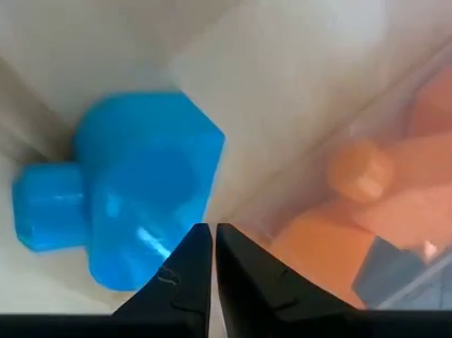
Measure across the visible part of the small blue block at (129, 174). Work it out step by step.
True size ≈ 6.3 cm
Endpoints: (64, 248), (192, 103)
Size in pixels = sqrt((192 - 64)^2 + (248 - 103)^2) = 193 px
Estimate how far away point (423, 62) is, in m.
0.171
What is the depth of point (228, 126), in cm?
14.7
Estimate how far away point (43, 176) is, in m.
0.106
